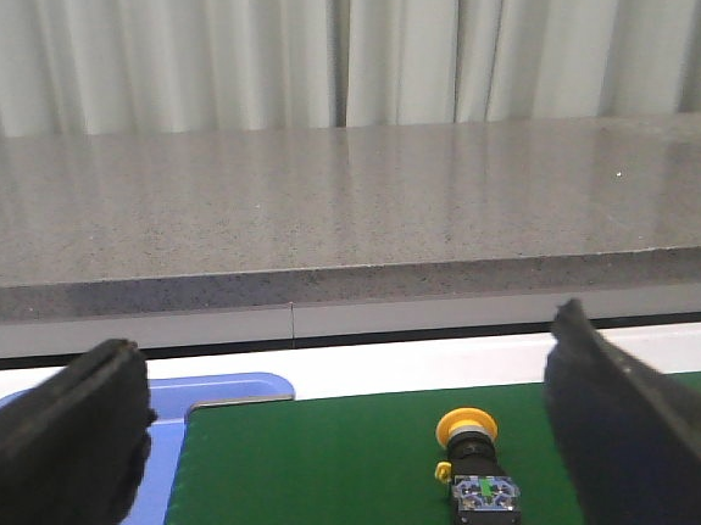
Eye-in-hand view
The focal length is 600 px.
point column 627, row 94 depth value: 126 centimetres
spatial distance point column 85, row 227 to point column 134, row 352: 69 centimetres
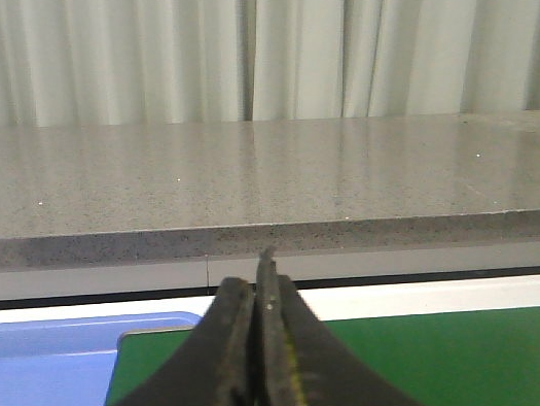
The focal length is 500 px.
point column 279, row 340 depth value: 8 centimetres
spatial distance point column 216, row 190 to point column 49, row 130: 60 centimetres
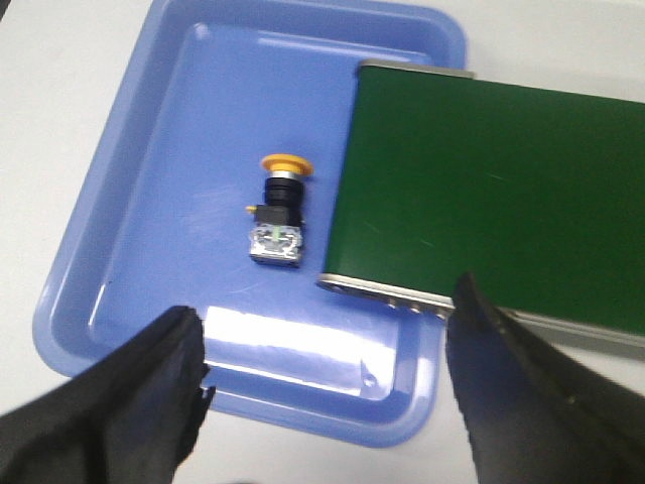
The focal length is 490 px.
point column 586, row 372 depth value: 8 centimetres
spatial distance point column 255, row 62 to point column 79, row 436: 40 centimetres
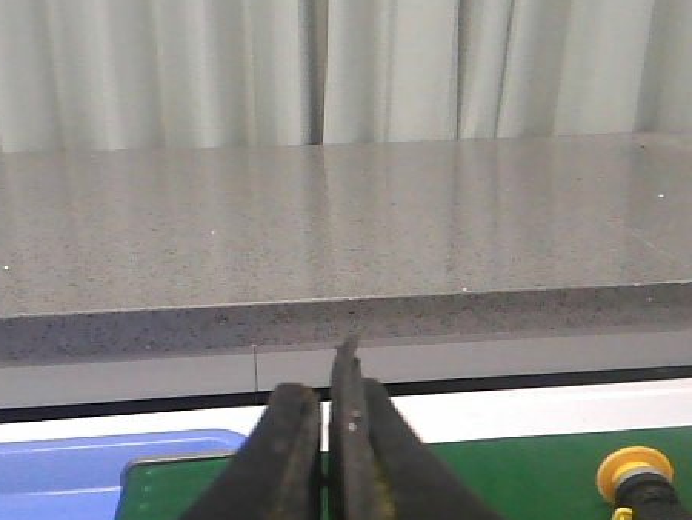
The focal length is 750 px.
point column 346, row 423 depth value: 10 centimetres
spatial distance point column 143, row 242 to point column 557, row 116: 81 centimetres
